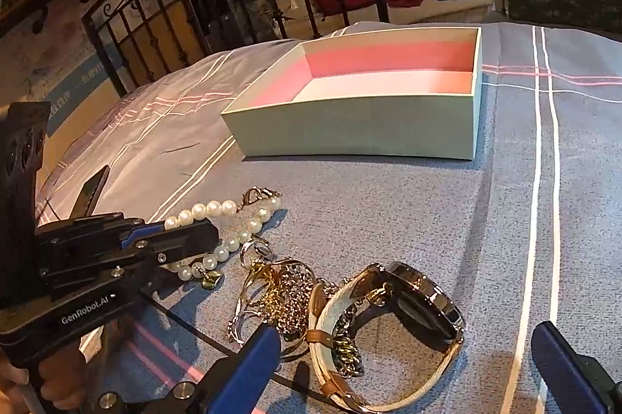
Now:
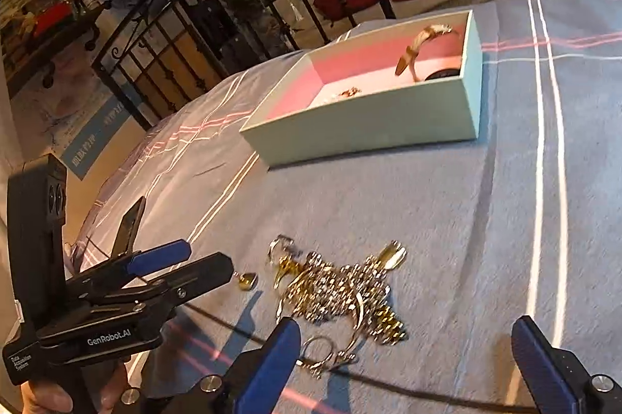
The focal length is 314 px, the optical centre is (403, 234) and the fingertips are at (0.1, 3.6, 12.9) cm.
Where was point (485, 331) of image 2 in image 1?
[473, 363]
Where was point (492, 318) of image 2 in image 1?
[481, 351]
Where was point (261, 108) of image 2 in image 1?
[247, 93]
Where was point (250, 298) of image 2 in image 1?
[213, 299]
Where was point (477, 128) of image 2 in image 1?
[473, 150]
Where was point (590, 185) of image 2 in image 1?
[584, 225]
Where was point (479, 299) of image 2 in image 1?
[468, 329]
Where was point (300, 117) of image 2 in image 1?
[287, 108]
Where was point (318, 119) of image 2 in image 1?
[305, 114]
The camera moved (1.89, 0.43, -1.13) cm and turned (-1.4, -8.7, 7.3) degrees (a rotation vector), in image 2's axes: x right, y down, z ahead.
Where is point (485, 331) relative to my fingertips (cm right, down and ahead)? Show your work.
In image 1: (473, 363)
Lens distortion: small
Corrected for the turn = (473, 363) rotated by (1.4, 8.7, -7.3) degrees = (541, 347)
Shift in x = 541 − 485 = 56 px
Pixels from centre = 541 − 403 = 138 px
Depth = (focal length × move right − pixels from centre × move ahead) ÷ shift = (314 × 1.89 − 138 × (-1.13)) ÷ 56 = (593.46 − (-155.94)) ÷ 56 = 749.4 ÷ 56 = 13.4 cm
Right of the camera ≈ 3.7 cm
Down from the camera ≈ 4.4 cm
Offset = (right, down, depth) − fingertips = (3.7, 4.4, 13.4) − (0.1, 3.6, 12.9) = (3.6, 0.8, 0.5) cm
Would the fingertips close on that exact spot? maybe
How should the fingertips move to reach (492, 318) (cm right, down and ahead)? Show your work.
In image 1: (481, 351)
Lens distortion: small
Corrected for the turn = (481, 351) rotated by (1.4, 8.7, -7.3) degrees = (548, 334)
Shift in x = 548 − 492 = 56 px
Pixels from centre = 548 − 403 = 145 px
Depth = (focal length × move right − pixels from centre × move ahead) ÷ shift = (314 × 1.89 − 145 × (-1.13)) ÷ 56 = (593.46 − (-163.85)) ÷ 56 = 757.31 ÷ 56 = 13.5 cm
Right of the camera ≈ 4.0 cm
Down from the camera ≈ 3.8 cm
Offset = (right, down, depth) − fingertips = (4.0, 3.8, 13.5) − (0.1, 3.6, 12.9) = (3.9, 0.2, 0.6) cm
Would the fingertips close on that exact spot? maybe
